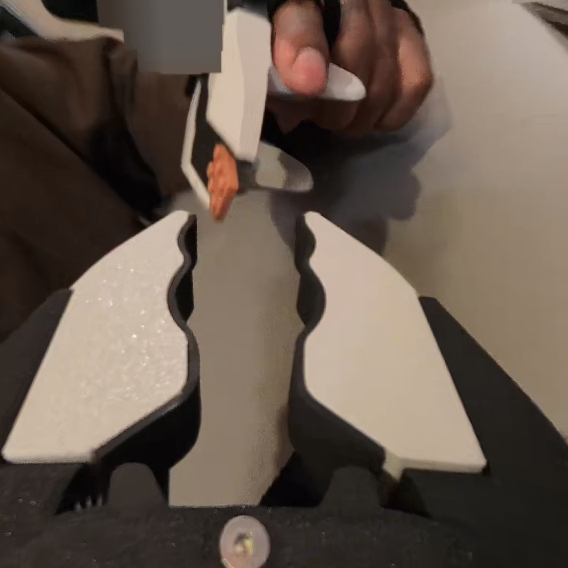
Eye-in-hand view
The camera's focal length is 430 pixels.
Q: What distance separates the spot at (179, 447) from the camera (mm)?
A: Maybe 77 mm.
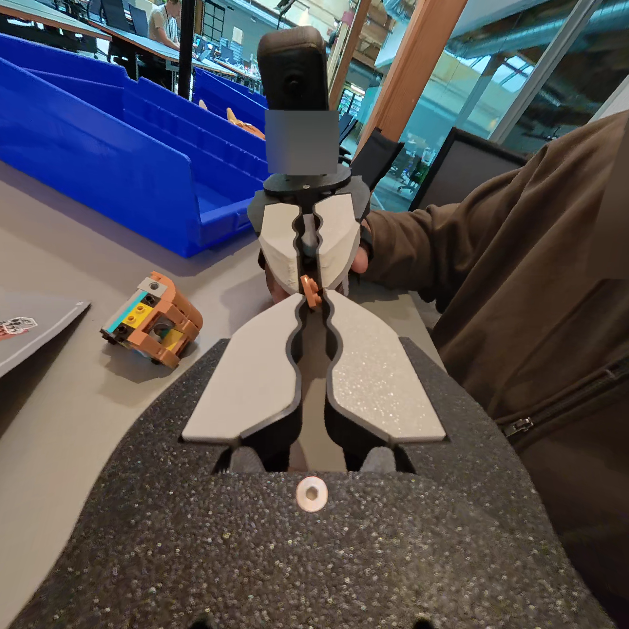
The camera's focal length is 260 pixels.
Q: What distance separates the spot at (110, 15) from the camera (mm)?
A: Maybe 3061 mm.
